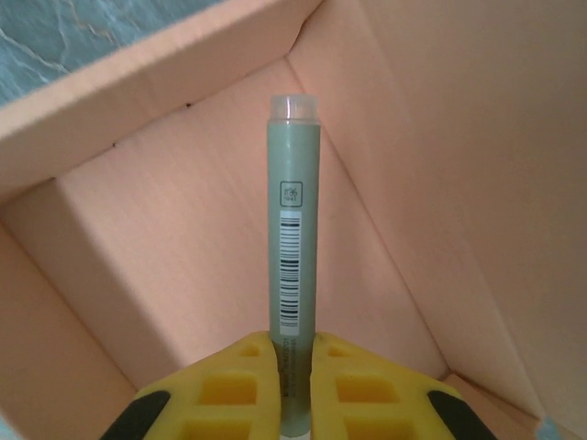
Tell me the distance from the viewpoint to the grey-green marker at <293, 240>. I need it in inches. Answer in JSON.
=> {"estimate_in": 3.0}
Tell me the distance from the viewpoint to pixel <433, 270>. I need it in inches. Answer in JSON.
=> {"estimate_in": 4.8}
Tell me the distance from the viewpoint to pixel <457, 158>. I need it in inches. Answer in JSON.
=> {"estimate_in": 3.4}
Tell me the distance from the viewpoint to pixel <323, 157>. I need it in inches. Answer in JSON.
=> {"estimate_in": 5.1}
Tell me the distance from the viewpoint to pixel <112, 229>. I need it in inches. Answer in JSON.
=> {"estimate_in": 4.4}
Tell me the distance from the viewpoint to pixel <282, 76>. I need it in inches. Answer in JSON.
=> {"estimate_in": 4.8}
